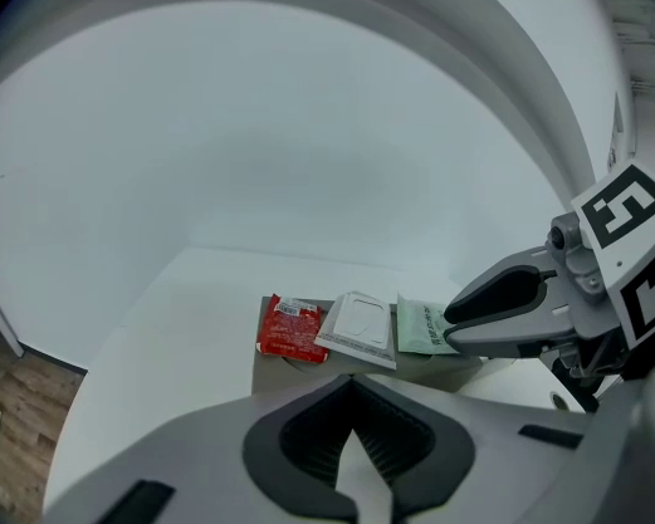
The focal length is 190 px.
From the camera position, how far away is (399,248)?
1.706 ft

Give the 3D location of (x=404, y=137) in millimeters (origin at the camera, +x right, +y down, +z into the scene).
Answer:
(172, -300, 392)

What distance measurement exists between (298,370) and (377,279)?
0.362m

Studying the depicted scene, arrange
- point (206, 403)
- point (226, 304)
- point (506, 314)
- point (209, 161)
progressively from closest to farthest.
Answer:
point (506, 314) < point (206, 403) < point (226, 304) < point (209, 161)

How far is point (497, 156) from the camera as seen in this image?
17.07 inches

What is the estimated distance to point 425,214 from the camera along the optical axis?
0.487 meters

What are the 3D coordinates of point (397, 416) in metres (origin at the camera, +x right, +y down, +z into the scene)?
(0.026, 0.060, 0.056)

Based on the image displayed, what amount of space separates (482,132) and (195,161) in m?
0.734

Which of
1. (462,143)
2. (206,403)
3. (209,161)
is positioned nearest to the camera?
(206,403)

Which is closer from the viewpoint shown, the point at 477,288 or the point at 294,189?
the point at 477,288

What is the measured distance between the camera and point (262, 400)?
0.071 meters

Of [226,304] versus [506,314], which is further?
[226,304]

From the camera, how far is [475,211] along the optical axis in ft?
1.670

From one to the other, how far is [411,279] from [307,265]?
299 mm

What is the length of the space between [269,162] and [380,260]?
1.219 ft

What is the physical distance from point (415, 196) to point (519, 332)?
0.447 metres

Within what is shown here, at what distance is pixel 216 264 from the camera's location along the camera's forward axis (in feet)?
1.208

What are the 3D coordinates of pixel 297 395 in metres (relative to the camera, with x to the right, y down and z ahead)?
(-0.016, 0.062, 0.077)

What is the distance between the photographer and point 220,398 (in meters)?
0.151

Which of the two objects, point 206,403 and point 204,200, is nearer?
point 206,403

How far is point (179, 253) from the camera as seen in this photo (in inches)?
14.82

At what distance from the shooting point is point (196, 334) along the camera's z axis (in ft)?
0.695

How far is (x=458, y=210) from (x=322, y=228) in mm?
415
